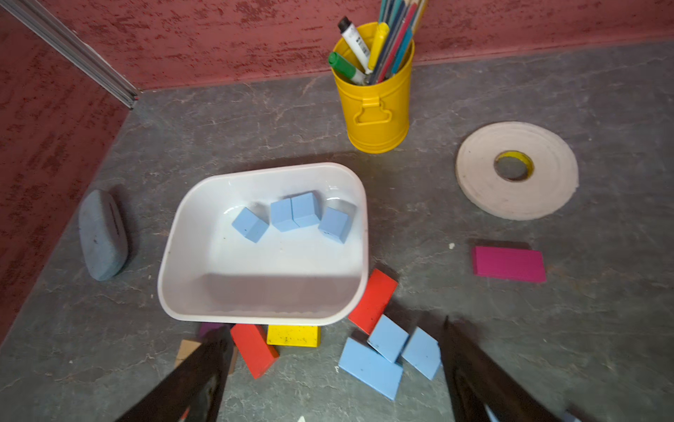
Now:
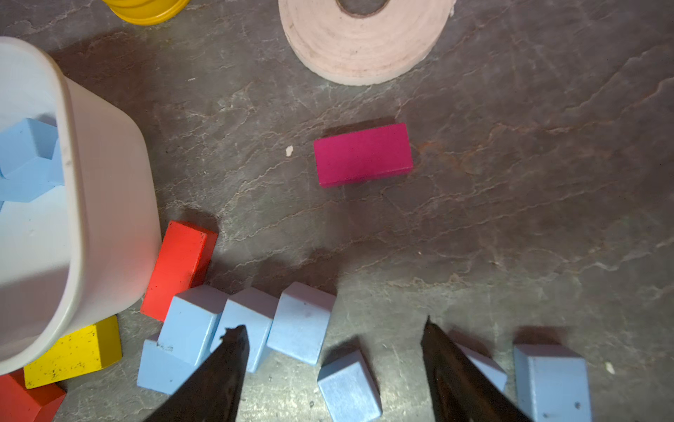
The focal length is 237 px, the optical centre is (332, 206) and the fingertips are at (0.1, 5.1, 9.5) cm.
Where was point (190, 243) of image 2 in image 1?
[387, 285]
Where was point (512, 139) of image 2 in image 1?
[621, 281]
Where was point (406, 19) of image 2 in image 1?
[542, 189]
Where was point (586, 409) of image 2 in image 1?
out of view
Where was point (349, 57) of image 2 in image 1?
[502, 202]
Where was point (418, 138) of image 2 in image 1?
[546, 262]
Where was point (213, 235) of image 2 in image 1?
[396, 284]
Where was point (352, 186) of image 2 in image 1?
[495, 280]
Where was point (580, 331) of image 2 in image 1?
out of view
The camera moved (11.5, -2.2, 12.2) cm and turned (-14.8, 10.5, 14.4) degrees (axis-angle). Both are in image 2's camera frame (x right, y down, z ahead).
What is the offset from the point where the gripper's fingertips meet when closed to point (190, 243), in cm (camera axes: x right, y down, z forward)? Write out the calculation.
In image 1: (387, 285)
Lens distortion: small
Corrected for the turn = (387, 285) rotated by (14.8, -10.5, -14.4) degrees = (351, 211)
Parallax in x = 351 - 190 = 161 px
Pixels from centre = 351 - 332 = 19 px
Depth = (focal length * move right - pixels from centre * move ahead) / parallax = (237 * 11.5 - 19 * 12.2) / 161 = (2725.5 - 231.8) / 161 = 2493.7 / 161 = 15.5 cm
Right of the camera ~ -9.3 cm
Down from the camera ~ 2.2 cm
Offset = (right, down, depth) - fingertips = (-9.3, 2.2, 15.5) - (0.1, 5.1, 9.5) = (-9.4, -2.9, 6.0) cm
Is that point where the fingertips would close? no
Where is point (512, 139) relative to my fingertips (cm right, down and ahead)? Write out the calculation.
In image 1: (621, 281)
Lens distortion: small, but non-square pixels can throw off triangulation
Depth by eye ~ 15.5 cm
Right of the camera ~ 11.8 cm
Down from the camera ~ -4.1 cm
Offset = (right, down, depth) - fingertips = (11.8, -4.1, 15.5) - (0.1, 5.1, 9.5) = (11.7, -9.2, 6.0) cm
Is that point where the fingertips would close? no
